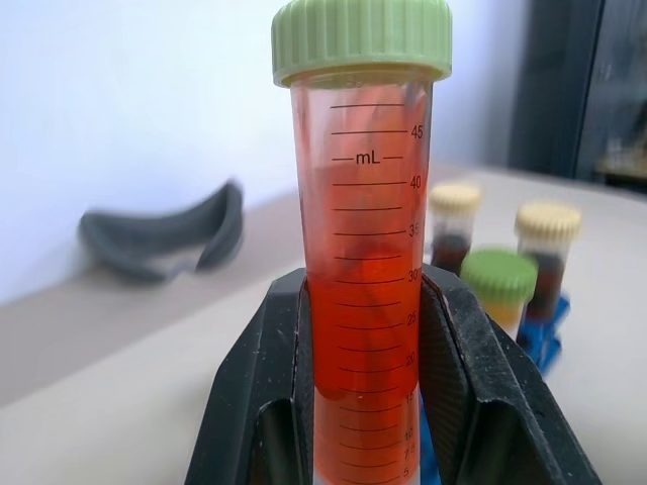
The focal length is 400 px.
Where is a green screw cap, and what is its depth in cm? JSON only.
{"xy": [499, 275], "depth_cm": 19.2}
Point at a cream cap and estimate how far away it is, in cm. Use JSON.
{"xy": [549, 221], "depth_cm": 23.3}
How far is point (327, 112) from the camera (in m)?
0.07
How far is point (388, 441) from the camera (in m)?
0.09
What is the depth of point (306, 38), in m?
0.06
